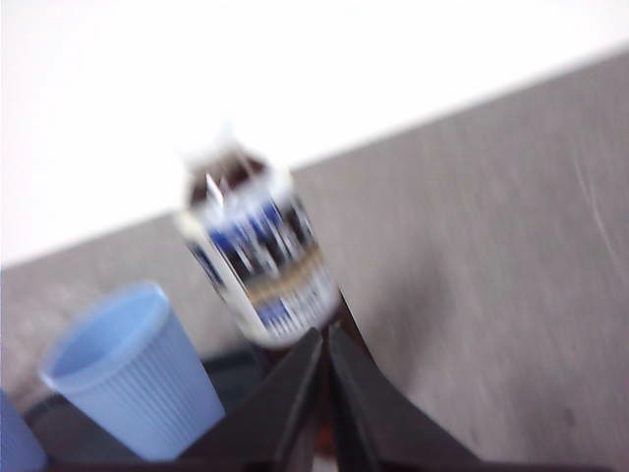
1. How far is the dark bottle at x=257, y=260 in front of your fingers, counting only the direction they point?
8.3 cm
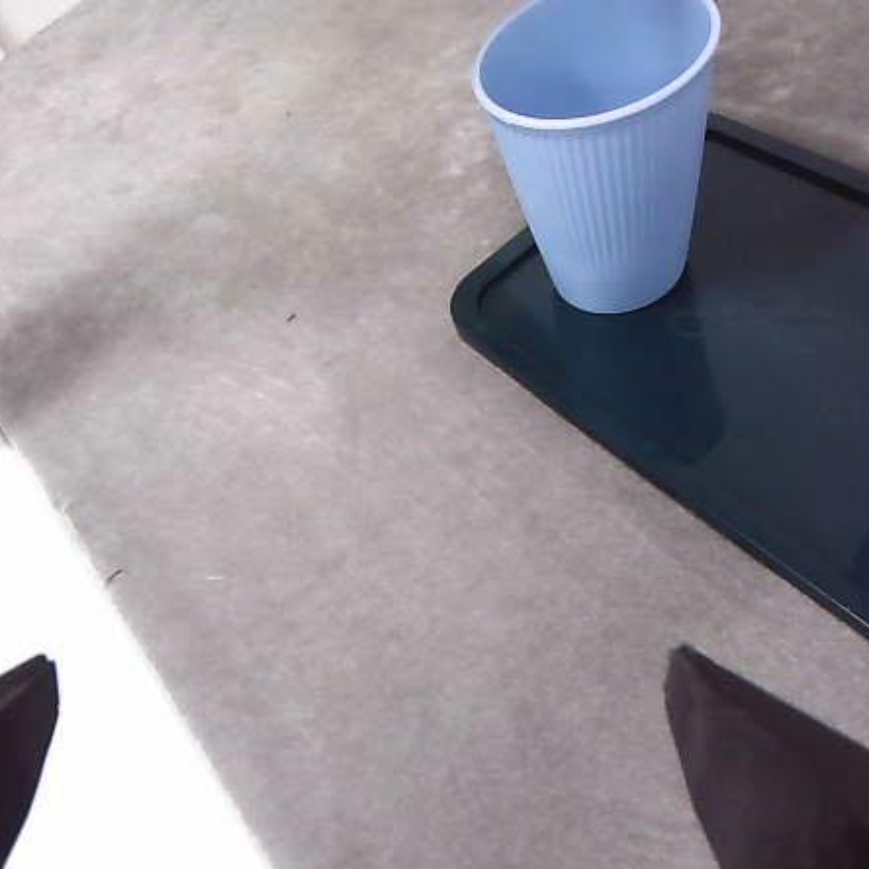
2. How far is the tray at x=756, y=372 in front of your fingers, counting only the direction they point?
22.5 cm
